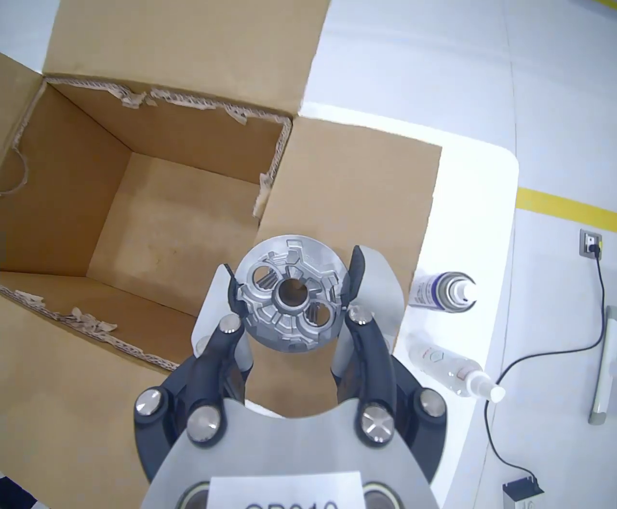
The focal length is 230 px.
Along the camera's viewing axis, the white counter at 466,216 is 331 millimeters out.
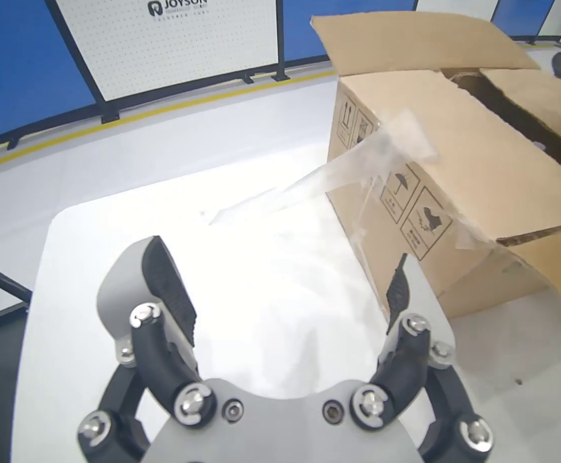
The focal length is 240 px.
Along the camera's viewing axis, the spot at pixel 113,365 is 235 millimeters out.
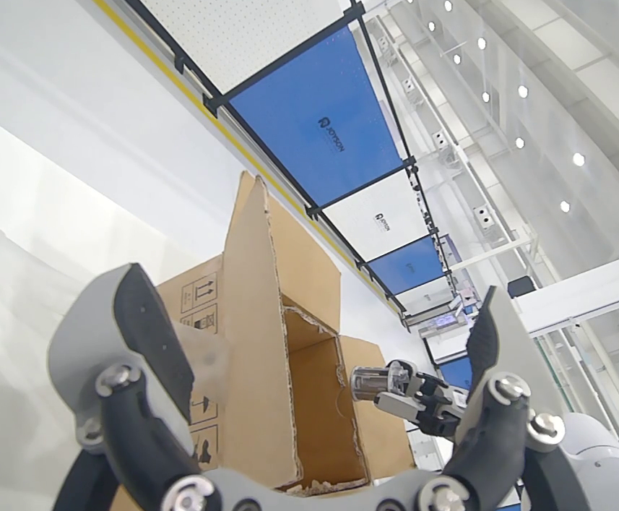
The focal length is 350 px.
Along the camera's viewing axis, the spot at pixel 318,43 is 2203 millimeters out.
